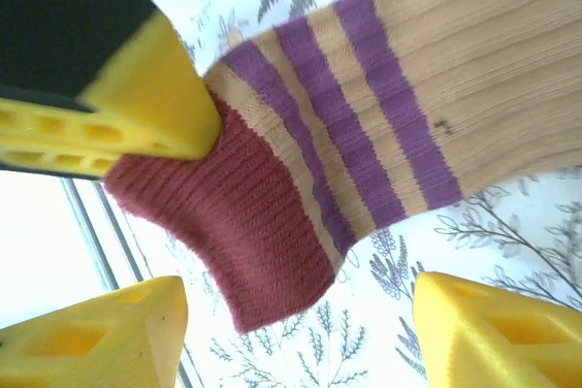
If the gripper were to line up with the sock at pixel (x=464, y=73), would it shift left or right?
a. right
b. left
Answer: a
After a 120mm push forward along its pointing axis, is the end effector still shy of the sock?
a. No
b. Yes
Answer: a
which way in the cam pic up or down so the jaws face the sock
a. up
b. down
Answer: a
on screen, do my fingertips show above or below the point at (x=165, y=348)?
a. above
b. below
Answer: a
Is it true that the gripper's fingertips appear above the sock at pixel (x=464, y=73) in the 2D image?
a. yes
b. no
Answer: b
